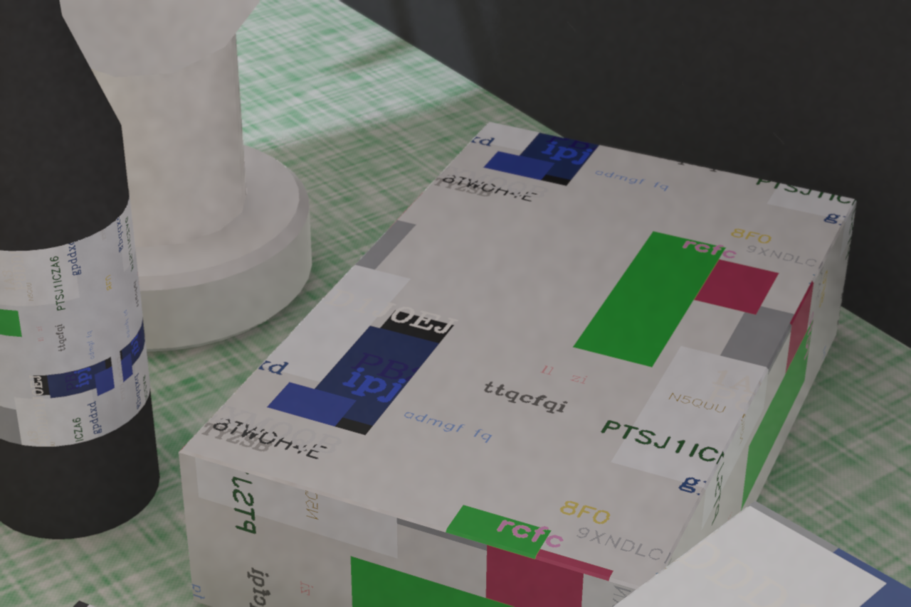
What distance separates the box at (523,387) from the camera (centimetres)? Round it. Leave out the unit.
Answer:
57
For this image, determine the depth of the spot at pixel (238,416). Measure in centimetres. Round it. Leave out the unit.
Answer:
56
Checking: how far is the spot at pixel (441,124) from my camera right now (centimetres)? Round it. Leave out the unit.
Answer:
86
Tell me the distance from the viewpoint to the spot at pixel (598,563). Measure in centimetres. Round it. Leave out the unit.
Answer:
50
